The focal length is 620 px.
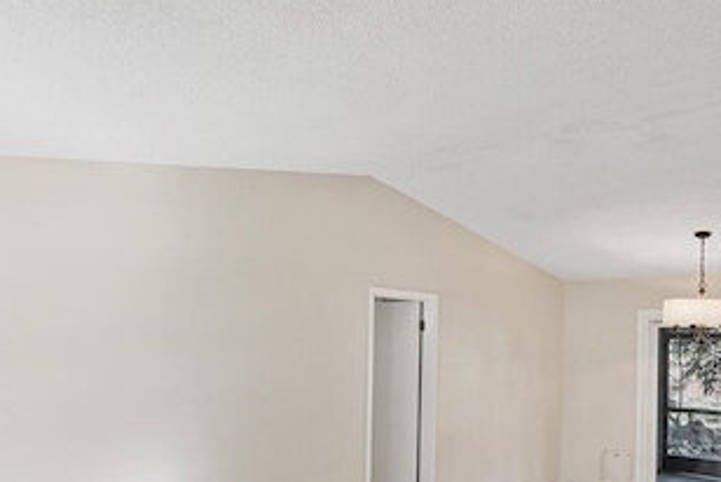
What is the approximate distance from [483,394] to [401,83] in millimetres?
3790

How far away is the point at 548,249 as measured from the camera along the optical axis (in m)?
5.98

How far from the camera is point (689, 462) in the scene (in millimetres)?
6069

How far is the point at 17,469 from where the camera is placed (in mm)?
2893

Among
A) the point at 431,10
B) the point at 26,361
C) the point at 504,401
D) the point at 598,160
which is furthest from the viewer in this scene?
the point at 504,401

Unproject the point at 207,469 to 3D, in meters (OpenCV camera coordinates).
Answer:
(-0.93, 1.39, 3.58)

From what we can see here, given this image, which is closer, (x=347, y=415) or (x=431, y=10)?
(x=431, y=10)

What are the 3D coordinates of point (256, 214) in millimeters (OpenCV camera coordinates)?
(-681, -150, 4058)

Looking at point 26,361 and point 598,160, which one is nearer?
point 26,361

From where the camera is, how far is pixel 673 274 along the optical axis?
6183mm

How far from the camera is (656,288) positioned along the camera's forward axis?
627 cm

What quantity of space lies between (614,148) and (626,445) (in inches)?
153

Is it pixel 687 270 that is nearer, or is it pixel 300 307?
pixel 300 307

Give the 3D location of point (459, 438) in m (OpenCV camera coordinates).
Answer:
(0.89, 1.79, 5.35)

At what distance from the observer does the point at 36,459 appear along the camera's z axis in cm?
295

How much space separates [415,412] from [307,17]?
12.7 feet

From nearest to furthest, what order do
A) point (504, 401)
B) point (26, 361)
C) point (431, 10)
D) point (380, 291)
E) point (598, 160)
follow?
point (431, 10) < point (26, 361) < point (598, 160) < point (380, 291) < point (504, 401)

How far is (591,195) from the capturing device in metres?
4.50

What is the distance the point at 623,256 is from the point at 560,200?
1576 mm

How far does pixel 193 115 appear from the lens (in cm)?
286

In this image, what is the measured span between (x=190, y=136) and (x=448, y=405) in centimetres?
330

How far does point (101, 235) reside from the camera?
335 cm

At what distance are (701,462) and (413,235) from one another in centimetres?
383
